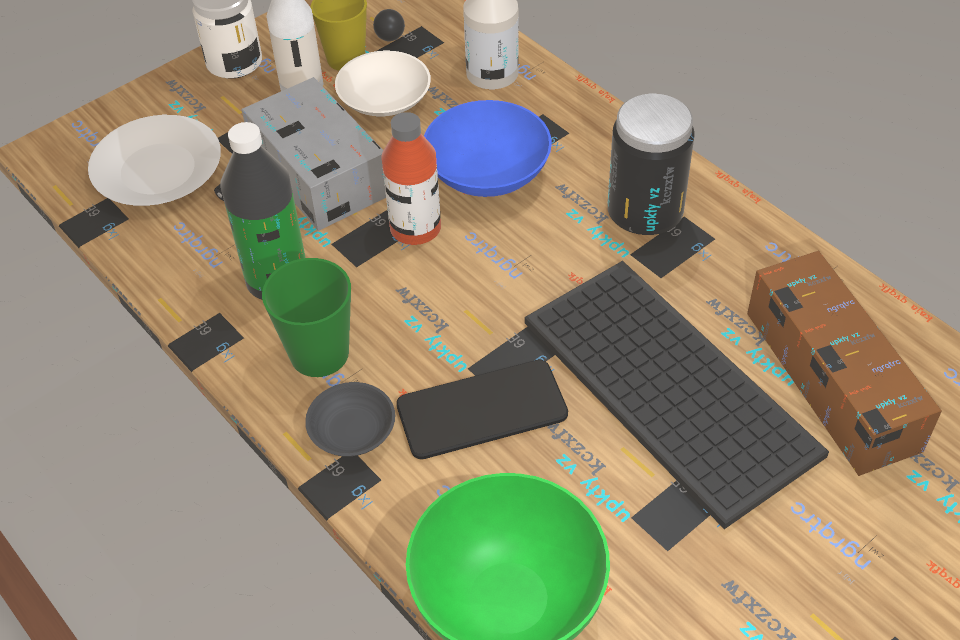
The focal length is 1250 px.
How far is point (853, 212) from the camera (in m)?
2.262
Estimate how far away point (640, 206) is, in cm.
133.0
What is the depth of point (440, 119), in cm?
143.5
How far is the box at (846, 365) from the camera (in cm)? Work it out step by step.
Physical size ≈ 22.3 cm
Edges: (777, 264), (909, 456)
Size in the image = √((909 − 777)² + (456 − 264)²) = 233 px
Distance = focal length × physical size ÷ size in the image = 1250 × 22.3 ÷ 233 = 119.6 cm
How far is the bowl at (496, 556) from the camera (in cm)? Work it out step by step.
Physical size ≈ 17.0 cm
Edges: (406, 556), (609, 556)
Size in the image = 609 − 406 = 203 px
Distance = focal length × physical size ÷ size in the image = 1250 × 17.0 ÷ 203 = 104.7 cm
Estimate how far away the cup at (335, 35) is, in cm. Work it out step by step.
Physical size ≈ 5.6 cm
Edges: (319, 35), (365, 35)
Size in the image = 365 − 319 = 46 px
Distance = focal length × physical size ÷ size in the image = 1250 × 5.6 ÷ 46 = 152.2 cm
